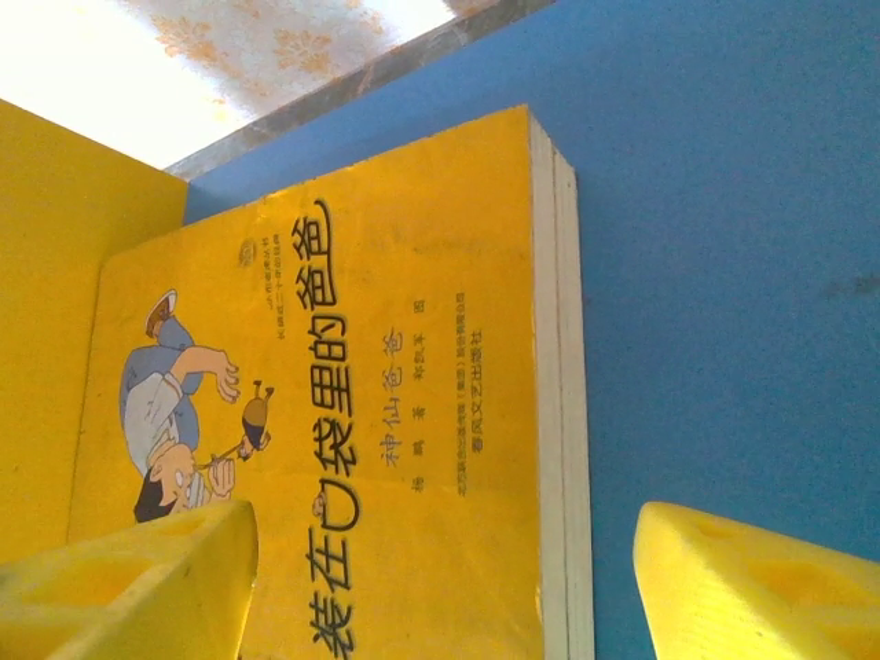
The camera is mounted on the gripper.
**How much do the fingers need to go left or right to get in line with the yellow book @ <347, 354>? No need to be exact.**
left 3 cm

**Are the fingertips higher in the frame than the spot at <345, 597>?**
yes

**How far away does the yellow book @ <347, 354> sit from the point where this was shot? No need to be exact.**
about 15 cm

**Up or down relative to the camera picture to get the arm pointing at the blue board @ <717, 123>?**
up

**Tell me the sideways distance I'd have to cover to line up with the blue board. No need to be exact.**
right 7 cm

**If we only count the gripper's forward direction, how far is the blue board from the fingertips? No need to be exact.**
about 7 cm

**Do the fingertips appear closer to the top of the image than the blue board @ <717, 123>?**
no

